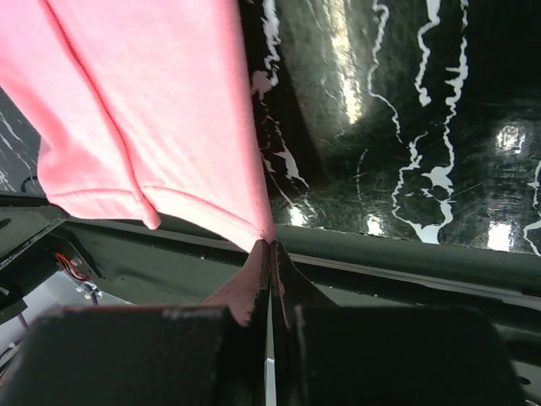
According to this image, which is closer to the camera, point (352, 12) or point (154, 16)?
point (352, 12)

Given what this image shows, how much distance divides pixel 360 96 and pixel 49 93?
0.199 m

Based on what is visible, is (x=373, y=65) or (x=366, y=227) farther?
(x=366, y=227)

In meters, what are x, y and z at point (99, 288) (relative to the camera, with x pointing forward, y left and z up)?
(0.465, 0.247, -0.116)

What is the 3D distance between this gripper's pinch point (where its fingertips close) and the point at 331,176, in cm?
4.3

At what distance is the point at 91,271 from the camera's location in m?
0.414

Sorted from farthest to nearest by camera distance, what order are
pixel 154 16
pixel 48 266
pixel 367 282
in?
pixel 48 266 > pixel 367 282 > pixel 154 16

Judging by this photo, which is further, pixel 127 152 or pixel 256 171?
pixel 127 152

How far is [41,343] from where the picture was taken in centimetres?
3.2

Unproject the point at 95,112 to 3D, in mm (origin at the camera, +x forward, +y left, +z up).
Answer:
(196, 106, 56)

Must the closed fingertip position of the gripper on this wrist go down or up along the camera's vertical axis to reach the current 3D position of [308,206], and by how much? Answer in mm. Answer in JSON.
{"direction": "up", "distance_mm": 19}

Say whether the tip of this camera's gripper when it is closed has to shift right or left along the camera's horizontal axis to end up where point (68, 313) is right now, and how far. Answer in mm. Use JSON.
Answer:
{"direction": "left", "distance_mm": 20}

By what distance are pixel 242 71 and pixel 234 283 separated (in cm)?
8.4

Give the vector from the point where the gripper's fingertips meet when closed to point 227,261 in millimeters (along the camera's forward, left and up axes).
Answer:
(94, 32, -21)

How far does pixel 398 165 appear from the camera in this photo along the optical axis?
131 mm

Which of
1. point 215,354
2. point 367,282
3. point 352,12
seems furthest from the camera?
point 367,282

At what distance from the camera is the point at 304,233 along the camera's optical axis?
0.641 ft

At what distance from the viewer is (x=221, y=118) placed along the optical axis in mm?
149

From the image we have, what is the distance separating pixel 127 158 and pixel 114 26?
81mm

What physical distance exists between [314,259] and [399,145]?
100 mm

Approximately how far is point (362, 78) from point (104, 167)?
18.6cm

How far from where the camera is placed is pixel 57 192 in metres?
0.252

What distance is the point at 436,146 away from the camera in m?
0.119

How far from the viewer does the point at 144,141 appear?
0.191 metres

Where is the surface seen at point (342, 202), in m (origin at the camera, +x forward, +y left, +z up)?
(0.157, -0.033, 0.002)

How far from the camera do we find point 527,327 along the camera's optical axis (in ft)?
0.497

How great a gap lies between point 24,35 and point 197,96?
0.123m
